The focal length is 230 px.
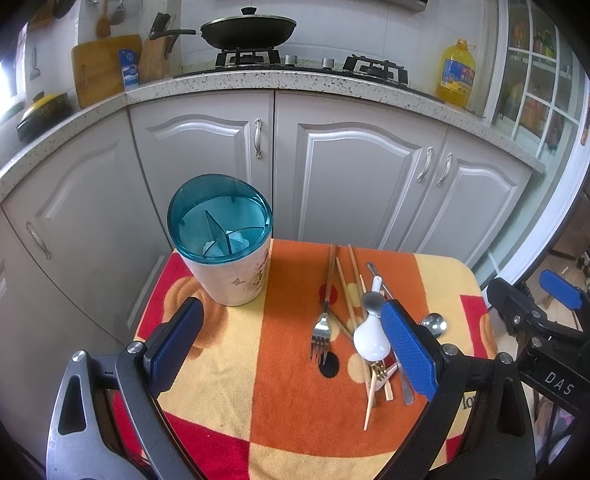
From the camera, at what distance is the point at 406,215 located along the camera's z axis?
25.63 inches

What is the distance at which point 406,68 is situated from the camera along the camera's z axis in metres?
0.71

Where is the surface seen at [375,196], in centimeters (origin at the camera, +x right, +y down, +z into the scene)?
(24.2, -13.0, 61.7)

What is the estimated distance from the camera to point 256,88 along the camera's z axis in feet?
1.43

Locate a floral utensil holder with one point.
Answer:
(229, 251)

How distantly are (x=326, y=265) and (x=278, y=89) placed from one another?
0.40 meters

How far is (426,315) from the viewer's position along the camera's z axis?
30.2 centimetres

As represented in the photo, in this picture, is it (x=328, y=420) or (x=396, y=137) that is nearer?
(x=328, y=420)

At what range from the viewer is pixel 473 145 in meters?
0.44

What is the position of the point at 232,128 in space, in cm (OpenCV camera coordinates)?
(-15.1, -28.7, 51.4)

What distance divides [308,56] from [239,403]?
3.781ft

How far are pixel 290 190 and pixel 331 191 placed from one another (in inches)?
4.63

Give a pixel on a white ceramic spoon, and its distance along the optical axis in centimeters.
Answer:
(371,342), 24.5 centimeters

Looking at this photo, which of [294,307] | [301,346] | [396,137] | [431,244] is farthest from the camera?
[431,244]

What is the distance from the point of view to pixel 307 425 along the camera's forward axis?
7.74 inches

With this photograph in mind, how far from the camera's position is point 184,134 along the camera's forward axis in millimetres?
529

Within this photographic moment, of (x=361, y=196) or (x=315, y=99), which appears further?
(x=361, y=196)

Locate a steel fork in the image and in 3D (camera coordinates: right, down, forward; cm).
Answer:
[323,325], at (4.3, 11.3, 29.0)

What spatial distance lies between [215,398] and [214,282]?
5.61 inches

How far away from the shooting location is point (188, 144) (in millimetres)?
553
